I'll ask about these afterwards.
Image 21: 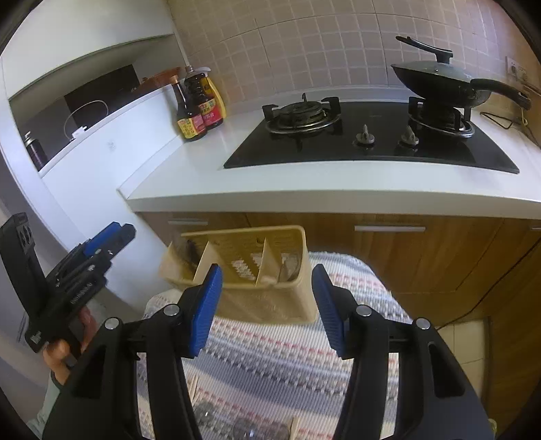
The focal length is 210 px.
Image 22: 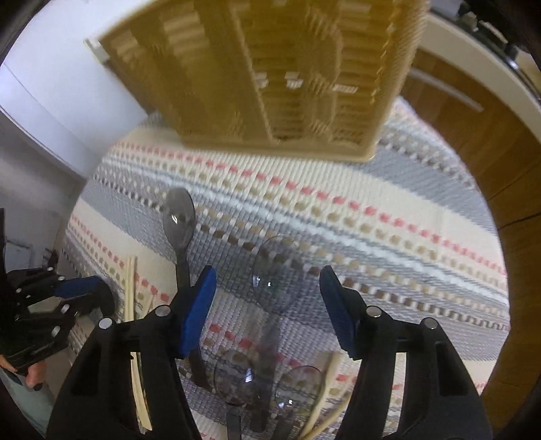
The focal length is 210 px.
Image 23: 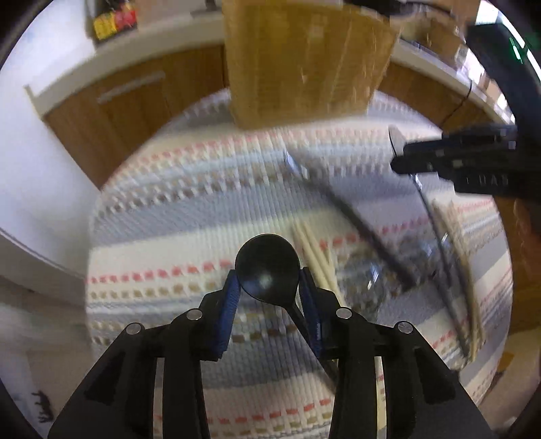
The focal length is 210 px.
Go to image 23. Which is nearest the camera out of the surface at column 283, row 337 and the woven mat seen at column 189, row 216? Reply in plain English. The surface at column 283, row 337 is closer to the camera.
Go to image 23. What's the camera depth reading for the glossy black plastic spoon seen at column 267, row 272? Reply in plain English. 11 cm, roughly.
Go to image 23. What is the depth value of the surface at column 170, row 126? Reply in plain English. About 21 cm from the camera.
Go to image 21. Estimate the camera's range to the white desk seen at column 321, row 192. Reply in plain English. I'd estimate 33 cm.
